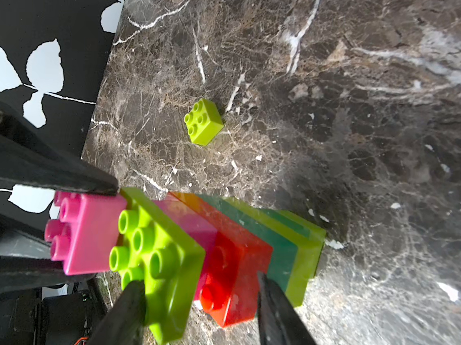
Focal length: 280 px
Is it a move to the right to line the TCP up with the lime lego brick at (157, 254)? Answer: no
